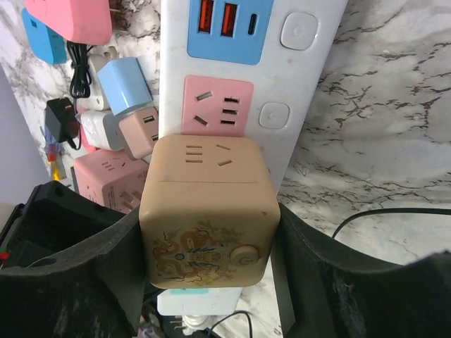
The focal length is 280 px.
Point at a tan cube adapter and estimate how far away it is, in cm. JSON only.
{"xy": [208, 212], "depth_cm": 10.4}
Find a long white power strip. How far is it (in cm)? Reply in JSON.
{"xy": [296, 78], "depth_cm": 13.5}
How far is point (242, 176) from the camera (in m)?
0.119
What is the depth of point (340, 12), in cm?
11.7
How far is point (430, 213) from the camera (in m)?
0.145
